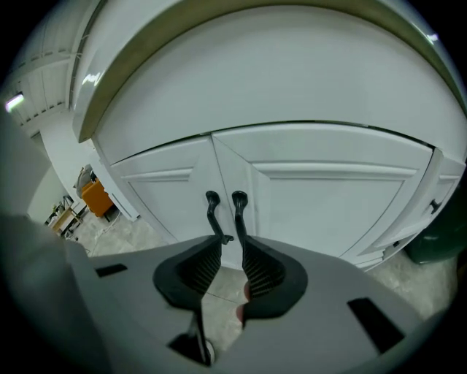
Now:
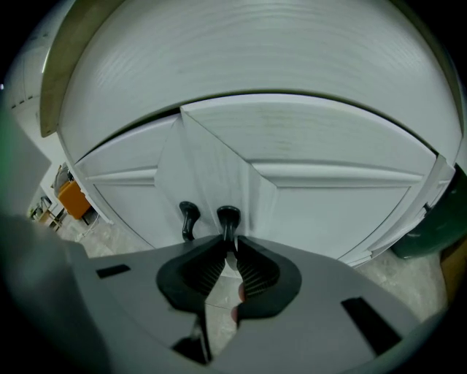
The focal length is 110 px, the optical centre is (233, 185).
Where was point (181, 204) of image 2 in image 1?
[207, 193]
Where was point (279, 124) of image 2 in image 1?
[265, 139]
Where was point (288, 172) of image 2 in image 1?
[275, 167]
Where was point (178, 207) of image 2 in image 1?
[203, 195]
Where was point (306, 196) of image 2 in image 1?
[292, 185]
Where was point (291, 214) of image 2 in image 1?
[284, 199]
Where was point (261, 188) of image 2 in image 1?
[259, 179]
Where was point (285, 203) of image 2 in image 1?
[278, 190]
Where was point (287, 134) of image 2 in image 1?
[270, 144]
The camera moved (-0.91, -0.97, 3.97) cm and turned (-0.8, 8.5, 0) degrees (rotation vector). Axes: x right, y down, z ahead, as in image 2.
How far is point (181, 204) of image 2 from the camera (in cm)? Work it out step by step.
Same point in image 1: (207, 193)
Lens distortion: small
Corrected for the turn = (207, 193) rotated by (0.8, -8.5, 0) degrees = (189, 192)
Shift in y = 192 - 204 = -12 px
Pixels from centre = 192 - 185 = 7 px
Depth = (focal length · move down - pixels from centre · move ahead) / shift = (110 · (-0.97) - 7 · 3.97) / (-12) = (-106.7 - 27.79) / (-12) = -134.49 / (-12) = 11.2 cm
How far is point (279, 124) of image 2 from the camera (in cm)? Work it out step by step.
Same point in image 1: (265, 139)
Lens distortion: too large to triangulate
Depth by eye ≈ 5.8 cm
